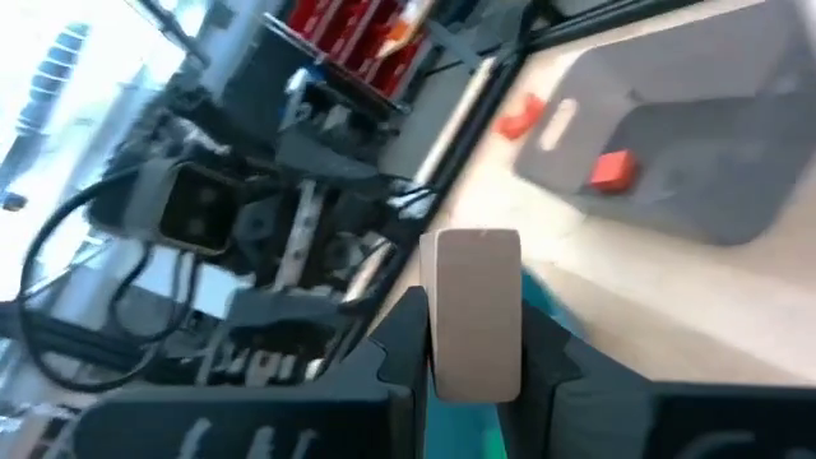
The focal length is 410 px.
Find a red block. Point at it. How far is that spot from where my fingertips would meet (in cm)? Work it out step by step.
Where the fingertips would meet: at (449, 300), depth: about 10.9 cm
Red block: at (616, 168), depth: about 36.8 cm
Forward = object depth - fingertip depth = 36.8 - 10.9 = 25.9 cm
Right of the fingertips: about 17.6 cm
Down from the fingertips: about -7.4 cm
Straight-line distance = sqrt(forward^2 + right^2 + down^2) = sqrt(25.9^2 + 17.6^2 + (-7.4)^2) = 32.2 cm
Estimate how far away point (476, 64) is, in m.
2.660
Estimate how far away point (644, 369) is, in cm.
28.4
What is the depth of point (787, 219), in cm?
25.1
